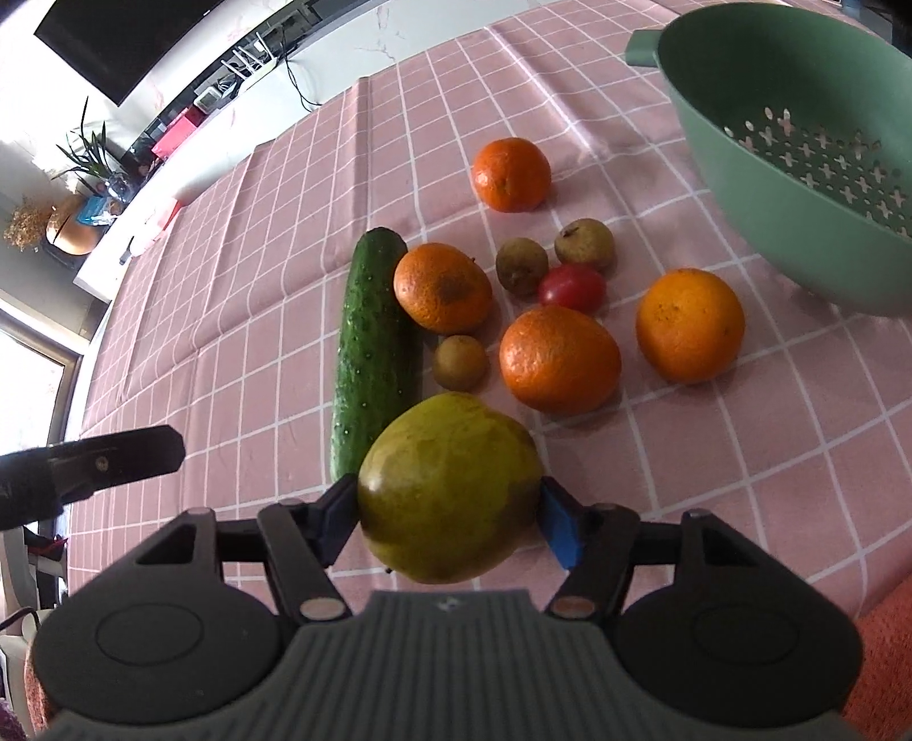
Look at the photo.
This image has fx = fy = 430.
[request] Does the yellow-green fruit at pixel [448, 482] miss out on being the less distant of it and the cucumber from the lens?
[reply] no
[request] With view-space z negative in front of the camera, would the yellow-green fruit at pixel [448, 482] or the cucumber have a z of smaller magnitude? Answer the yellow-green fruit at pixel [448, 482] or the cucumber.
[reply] the yellow-green fruit
